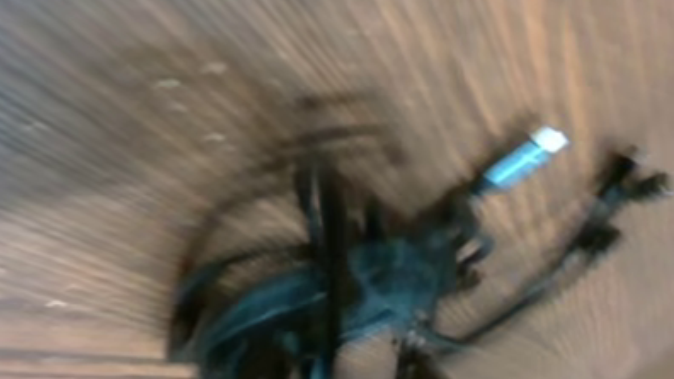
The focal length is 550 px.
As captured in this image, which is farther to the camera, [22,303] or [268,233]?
[268,233]

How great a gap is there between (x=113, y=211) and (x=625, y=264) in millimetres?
355

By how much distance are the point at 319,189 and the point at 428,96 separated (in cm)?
4.2

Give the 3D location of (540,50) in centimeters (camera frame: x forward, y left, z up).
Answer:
(16.9, -6.3, 4.3)

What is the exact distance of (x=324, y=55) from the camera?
13.3 cm

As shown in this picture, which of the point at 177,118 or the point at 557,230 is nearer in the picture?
the point at 177,118

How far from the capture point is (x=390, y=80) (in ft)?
0.49

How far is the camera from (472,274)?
26.5 cm

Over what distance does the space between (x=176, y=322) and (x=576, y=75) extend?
0.16 meters

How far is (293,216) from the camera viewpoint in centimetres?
17.1

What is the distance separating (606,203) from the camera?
11.16 inches

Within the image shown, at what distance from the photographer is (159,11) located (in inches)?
4.20

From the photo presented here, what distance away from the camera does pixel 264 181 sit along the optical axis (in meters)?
0.15

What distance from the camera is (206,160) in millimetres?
139

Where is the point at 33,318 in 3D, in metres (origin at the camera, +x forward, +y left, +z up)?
(0.150, 0.081, -0.035)

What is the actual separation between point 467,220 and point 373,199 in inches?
2.27

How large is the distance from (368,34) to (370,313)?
0.11 meters

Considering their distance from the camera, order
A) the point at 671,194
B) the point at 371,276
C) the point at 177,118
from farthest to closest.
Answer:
the point at 671,194
the point at 371,276
the point at 177,118

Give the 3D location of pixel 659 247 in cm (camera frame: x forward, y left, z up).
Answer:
(39.4, -23.3, -4.2)

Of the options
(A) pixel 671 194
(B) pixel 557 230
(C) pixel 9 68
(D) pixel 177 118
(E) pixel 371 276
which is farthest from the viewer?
(A) pixel 671 194

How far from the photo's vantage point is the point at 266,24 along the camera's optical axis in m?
0.12

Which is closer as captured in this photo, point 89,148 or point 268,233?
point 89,148

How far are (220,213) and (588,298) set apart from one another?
33.1 centimetres
